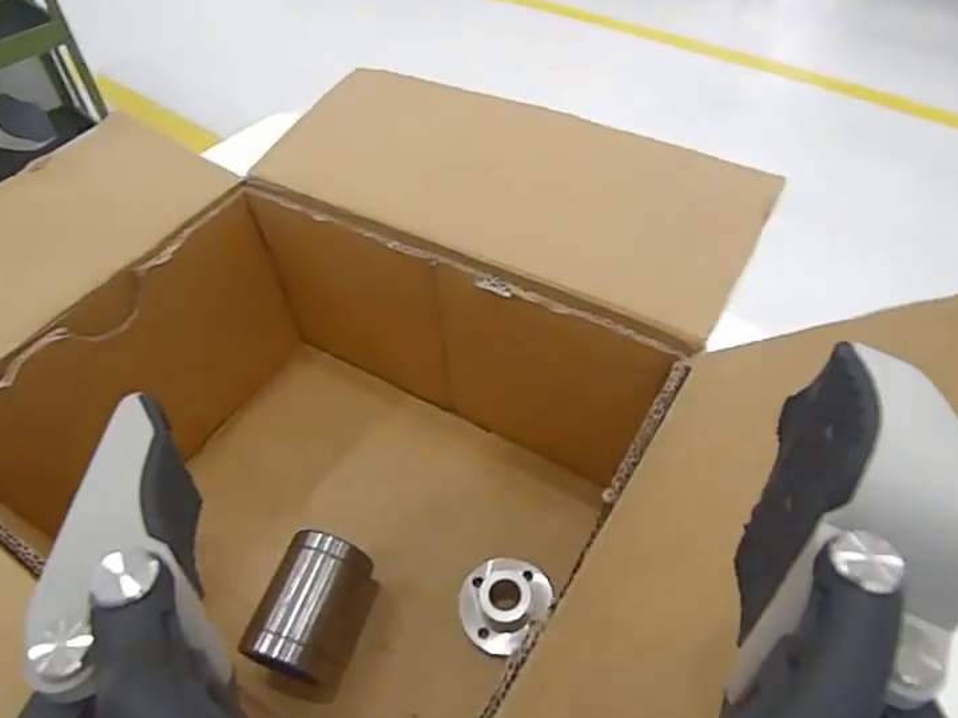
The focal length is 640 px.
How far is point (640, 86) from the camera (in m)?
2.282
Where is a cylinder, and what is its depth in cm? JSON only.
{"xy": [307, 602], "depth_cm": 32.8}
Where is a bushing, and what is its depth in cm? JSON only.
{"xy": [505, 596], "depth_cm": 38.1}
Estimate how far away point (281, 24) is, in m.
2.633
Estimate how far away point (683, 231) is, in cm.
33.1
